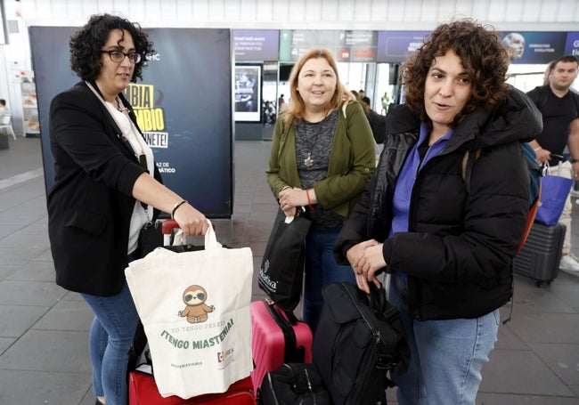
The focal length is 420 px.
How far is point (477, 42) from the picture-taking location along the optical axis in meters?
1.24

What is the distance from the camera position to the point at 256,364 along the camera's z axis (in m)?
2.12

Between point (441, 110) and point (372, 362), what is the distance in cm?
81

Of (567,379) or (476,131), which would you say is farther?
(567,379)

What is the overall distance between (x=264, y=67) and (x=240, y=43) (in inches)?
43.5

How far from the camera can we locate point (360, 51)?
1155 centimetres

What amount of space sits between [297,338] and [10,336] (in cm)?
205

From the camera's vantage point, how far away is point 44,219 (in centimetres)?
543

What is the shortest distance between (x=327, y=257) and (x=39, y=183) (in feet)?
23.4

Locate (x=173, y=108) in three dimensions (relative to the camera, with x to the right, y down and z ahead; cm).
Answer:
(-114, -93, 417)

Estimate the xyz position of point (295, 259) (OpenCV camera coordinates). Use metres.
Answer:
(0.03, 0.28, 2.06)

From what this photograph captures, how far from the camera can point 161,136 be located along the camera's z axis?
14.0 feet

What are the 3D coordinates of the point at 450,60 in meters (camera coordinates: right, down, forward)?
(0.49, -0.43, 1.28)

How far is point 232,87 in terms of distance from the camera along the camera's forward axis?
419 centimetres

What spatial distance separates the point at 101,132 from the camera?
1.52m

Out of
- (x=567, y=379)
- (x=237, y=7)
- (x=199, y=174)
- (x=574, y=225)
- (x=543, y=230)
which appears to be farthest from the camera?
(x=237, y=7)

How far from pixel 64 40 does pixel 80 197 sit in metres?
2.80

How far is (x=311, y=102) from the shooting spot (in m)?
2.16

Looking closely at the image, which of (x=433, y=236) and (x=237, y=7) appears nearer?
(x=433, y=236)

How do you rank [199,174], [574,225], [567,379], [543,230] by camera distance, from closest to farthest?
[567,379] < [543,230] < [199,174] < [574,225]

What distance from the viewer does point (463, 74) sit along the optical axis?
4.17 ft

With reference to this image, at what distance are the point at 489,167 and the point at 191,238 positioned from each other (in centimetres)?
306

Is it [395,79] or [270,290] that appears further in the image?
[395,79]
